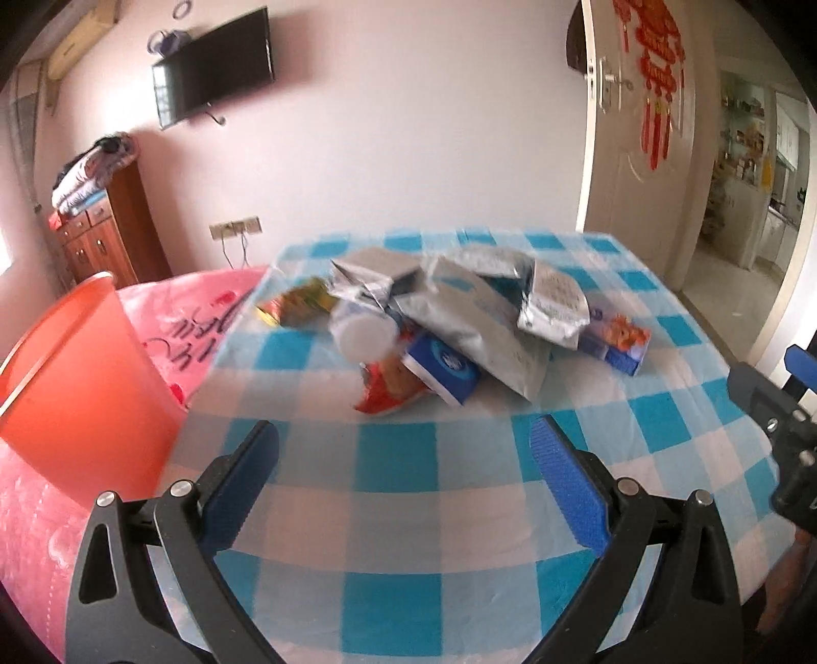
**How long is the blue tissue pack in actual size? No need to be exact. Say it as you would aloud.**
fifty-six millimetres

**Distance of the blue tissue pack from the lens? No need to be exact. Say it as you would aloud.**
two hundred sixteen millimetres

